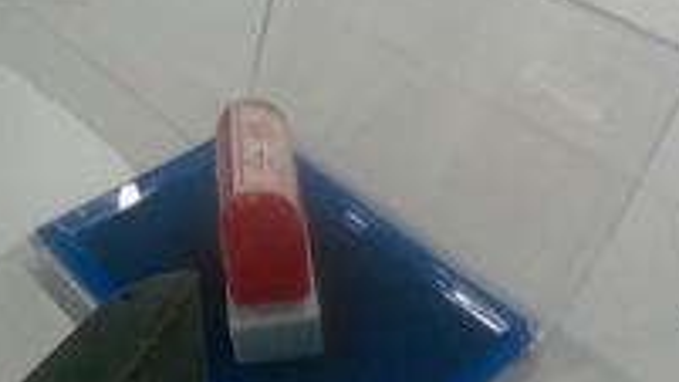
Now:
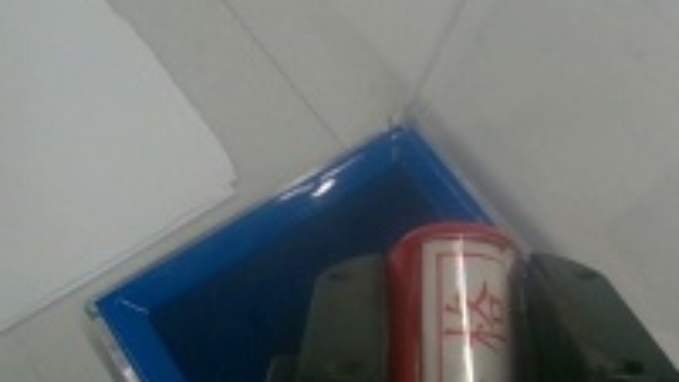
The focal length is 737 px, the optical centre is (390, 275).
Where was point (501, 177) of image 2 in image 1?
[320, 159]
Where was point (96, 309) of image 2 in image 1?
[36, 237]
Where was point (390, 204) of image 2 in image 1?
hidden
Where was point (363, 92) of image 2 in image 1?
hidden
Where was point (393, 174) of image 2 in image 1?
hidden
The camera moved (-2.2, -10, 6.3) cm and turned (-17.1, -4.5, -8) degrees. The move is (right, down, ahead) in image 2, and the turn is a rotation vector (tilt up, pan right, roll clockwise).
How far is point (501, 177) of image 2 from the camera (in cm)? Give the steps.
In image 1: (320, 159)
Lens distortion: small
With the camera's turn undone = (320, 159) rotated by (17.1, 4.5, 8) degrees = (409, -89)
Disparity in y = -89 - 177 = -266 px
Pixels from centre = -89 - 275 = -364 px
Depth = (focal length · move down - pixels from centre · move ahead) / disparity = (737 · (-10) - (-364) · 6.3) / (-266) = (-7370 - (-2293.2)) / (-266) = -5076.8 / (-266) = 19.1 cm
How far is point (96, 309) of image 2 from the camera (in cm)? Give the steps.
In image 1: (36, 237)
Lens distortion: small
With the camera's turn undone = (36, 237) rotated by (17.1, 4.5, 8) degrees = (107, -36)
Disparity in y = -36 - 309 = -345 px
Pixels from centre = -36 - 275 = -311 px
Depth = (focal length · move down - pixels from centre · move ahead) / disparity = (737 · (-10) - (-311) · 6.3) / (-345) = (-7370 - (-1959.3)) / (-345) = -5410.7 / (-345) = 15.7 cm
